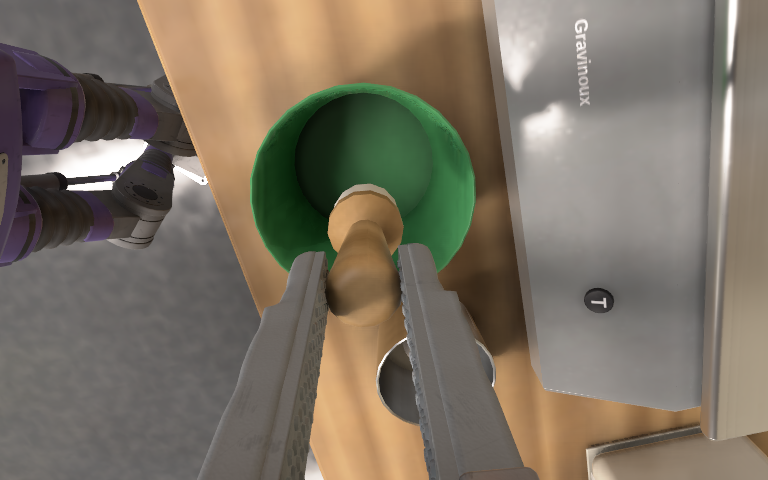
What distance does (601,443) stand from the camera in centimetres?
43.8

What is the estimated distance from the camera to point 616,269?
0.957 ft

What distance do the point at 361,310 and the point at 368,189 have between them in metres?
0.077

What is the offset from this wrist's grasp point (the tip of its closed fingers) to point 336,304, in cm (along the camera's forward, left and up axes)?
(-1.9, 0.8, -1.0)

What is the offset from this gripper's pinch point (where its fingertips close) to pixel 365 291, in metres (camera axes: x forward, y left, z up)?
(-0.021, -0.002, -0.006)

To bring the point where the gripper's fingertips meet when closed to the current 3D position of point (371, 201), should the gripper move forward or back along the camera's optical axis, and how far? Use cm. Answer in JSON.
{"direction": "forward", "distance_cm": 3.1}

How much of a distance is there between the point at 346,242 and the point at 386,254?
1.9cm

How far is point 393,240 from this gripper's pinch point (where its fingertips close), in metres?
0.040

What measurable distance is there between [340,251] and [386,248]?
0.055 ft

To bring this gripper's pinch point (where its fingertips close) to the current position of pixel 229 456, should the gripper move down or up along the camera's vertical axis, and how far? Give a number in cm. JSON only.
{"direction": "down", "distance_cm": 2.7}

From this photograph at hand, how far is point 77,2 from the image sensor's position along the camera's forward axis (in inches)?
41.47

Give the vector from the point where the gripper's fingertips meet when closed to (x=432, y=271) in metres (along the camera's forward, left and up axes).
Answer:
(-0.024, -0.022, 0.001)

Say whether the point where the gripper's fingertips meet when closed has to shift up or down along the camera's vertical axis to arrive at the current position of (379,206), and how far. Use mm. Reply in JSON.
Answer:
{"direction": "up", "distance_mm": 25}

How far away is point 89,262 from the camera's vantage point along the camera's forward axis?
1.291m

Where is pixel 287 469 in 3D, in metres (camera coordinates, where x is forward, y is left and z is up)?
(0.081, 0.017, -0.040)

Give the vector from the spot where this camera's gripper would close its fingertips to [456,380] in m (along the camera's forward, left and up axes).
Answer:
(-0.074, -0.022, -0.018)

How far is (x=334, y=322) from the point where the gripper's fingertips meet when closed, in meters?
0.219

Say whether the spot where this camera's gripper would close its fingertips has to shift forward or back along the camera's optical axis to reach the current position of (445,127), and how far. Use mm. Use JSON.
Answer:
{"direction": "forward", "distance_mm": 73}

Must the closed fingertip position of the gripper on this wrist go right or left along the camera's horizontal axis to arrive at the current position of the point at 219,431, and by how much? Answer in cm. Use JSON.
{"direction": "left", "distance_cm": 2.3}

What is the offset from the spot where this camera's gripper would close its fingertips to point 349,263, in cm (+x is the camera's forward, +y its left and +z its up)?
(-2.1, 0.4, 0.3)
